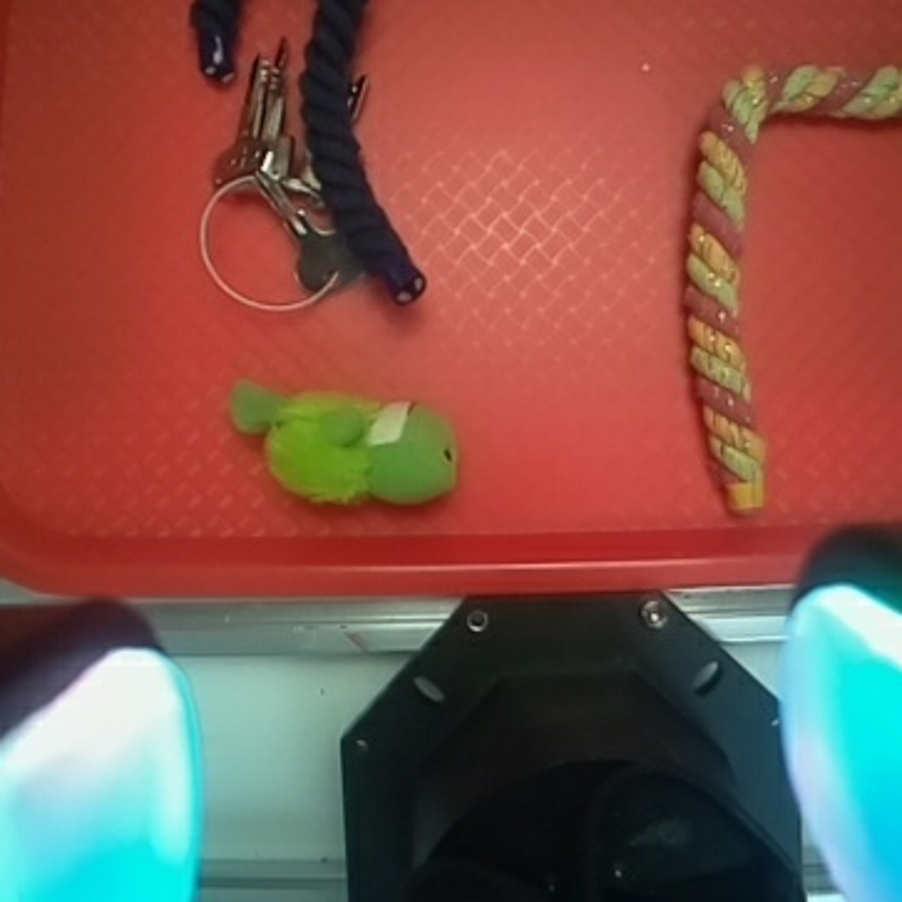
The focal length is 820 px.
Estimate the actual length of the green plush. (in centimeters) Round it. 6 cm.
Give your best guess for how wide the green plush is. (in centimeters) Round it. 3 cm.
how far away is the green plush from the camera in this shot
(in centimeters) Round it. 25 cm.
